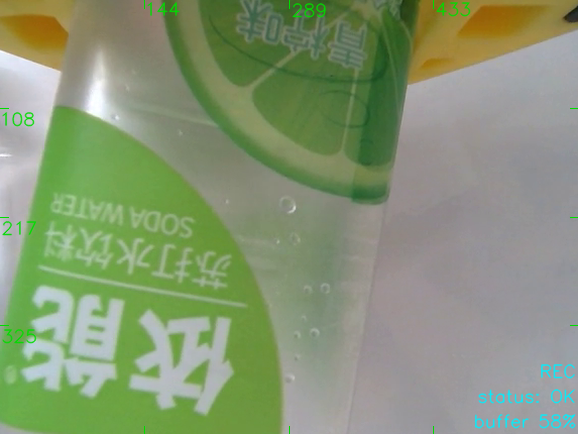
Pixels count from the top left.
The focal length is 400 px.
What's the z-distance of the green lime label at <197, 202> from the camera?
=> 5 cm
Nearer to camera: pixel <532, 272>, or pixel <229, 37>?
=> pixel <229, 37>
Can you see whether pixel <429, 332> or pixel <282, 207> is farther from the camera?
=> pixel <429, 332>
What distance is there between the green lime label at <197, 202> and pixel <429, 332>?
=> 12 cm
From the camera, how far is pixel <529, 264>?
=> 15 cm
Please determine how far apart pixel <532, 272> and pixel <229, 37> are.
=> 14 cm
